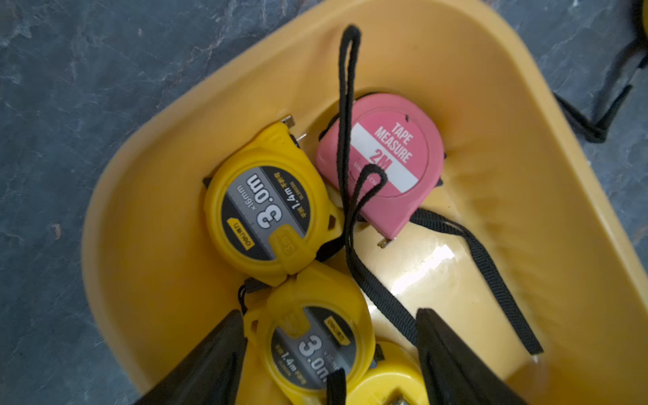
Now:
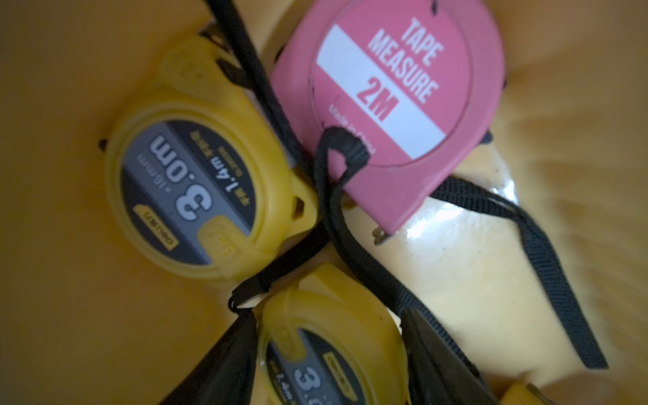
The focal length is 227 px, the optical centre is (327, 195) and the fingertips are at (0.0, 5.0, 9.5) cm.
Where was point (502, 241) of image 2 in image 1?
[459, 254]
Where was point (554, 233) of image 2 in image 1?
[488, 246]
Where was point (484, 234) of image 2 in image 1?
[446, 250]
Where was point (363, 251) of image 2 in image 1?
[359, 260]
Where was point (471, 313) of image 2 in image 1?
[445, 313]
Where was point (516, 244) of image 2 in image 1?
[467, 256]
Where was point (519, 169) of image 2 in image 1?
[461, 205]
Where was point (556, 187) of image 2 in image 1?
[483, 215]
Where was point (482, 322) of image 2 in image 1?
[454, 321]
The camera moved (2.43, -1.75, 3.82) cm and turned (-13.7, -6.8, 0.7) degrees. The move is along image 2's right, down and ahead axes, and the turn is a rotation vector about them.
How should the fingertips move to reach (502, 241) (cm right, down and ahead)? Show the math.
Match in image 1: (459, 254)
Lens distortion: small, but non-square pixels can throw off triangulation
Estimated depth ≈ 9.3 cm
Right of the camera = (x − centre x) × depth ÷ focal length = (502 − 327) × 9.3 ÷ 227 = 7.2 cm
Down from the camera = (y − centre y) × depth ÷ focal length = (241 − 195) × 9.3 ÷ 227 = 1.9 cm
Offset = (right, down, depth) − fingertips = (7.2, 1.9, 9.3) − (0.0, 5.0, 9.5) = (7.2, -3.1, -0.2) cm
Between the fingers? no
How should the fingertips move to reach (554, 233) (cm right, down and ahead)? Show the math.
Match in image 1: (488, 246)
Lens distortion: small, but non-square pixels can throw off triangulation
Estimated depth ≈ 8.7 cm
Right of the camera = (x − centre x) × depth ÷ focal length = (554 − 327) × 8.7 ÷ 227 = 8.7 cm
Down from the camera = (y − centre y) × depth ÷ focal length = (233 − 195) × 8.7 ÷ 227 = 1.5 cm
Offset = (right, down, depth) − fingertips = (8.7, 1.5, 8.7) − (0.0, 5.0, 9.5) = (8.7, -3.5, -0.8) cm
Between the fingers? no
